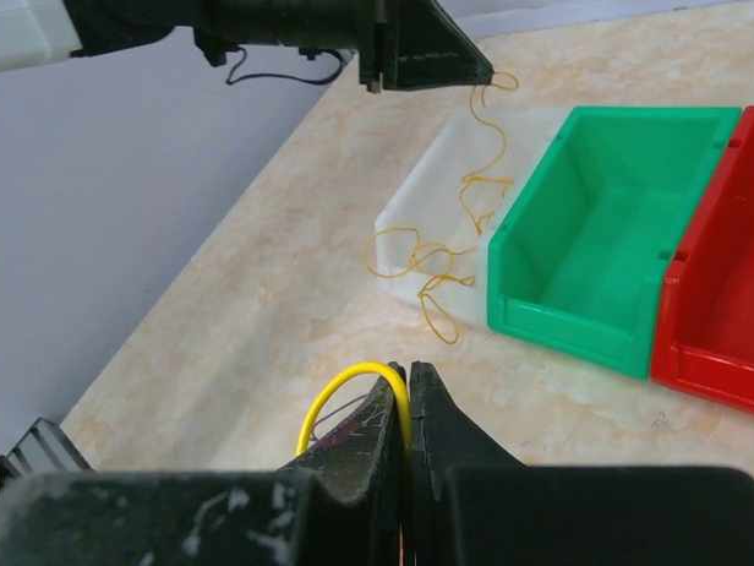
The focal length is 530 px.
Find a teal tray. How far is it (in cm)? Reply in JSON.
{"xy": [600, 213], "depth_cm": 44.0}
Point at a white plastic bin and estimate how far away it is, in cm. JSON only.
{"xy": [424, 207], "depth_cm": 47.2}
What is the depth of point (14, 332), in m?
0.65
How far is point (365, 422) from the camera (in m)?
0.10
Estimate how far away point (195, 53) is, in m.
0.74
